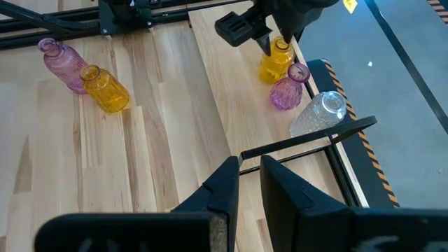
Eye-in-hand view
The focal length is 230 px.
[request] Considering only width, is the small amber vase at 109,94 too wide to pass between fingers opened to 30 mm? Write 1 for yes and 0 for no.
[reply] 1
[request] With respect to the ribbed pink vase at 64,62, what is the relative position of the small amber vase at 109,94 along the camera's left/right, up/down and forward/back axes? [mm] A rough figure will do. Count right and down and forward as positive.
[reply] [+77, +58, +19]
